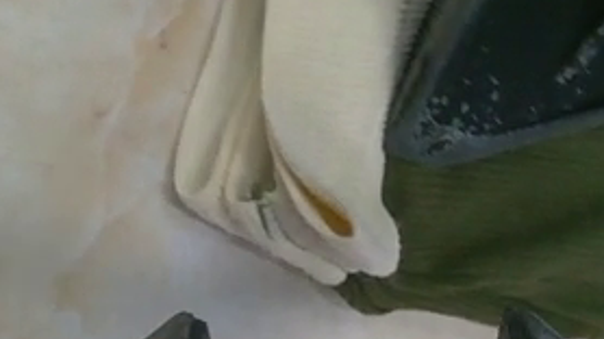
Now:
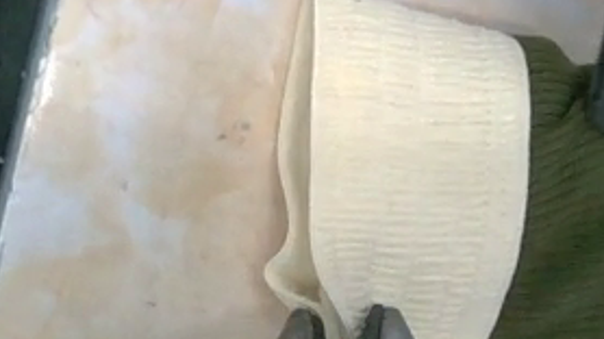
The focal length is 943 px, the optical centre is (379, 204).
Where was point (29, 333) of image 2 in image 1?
out of view
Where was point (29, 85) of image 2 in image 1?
out of view
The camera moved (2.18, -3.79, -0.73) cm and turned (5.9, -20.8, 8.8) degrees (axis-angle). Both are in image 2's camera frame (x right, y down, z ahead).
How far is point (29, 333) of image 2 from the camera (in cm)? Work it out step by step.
Same point in image 1: out of view, so can't triangulate
Depth ~ 13.9 cm
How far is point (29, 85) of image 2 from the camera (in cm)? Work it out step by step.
Same point in image 1: out of view, so can't triangulate
Depth ~ 13.7 cm
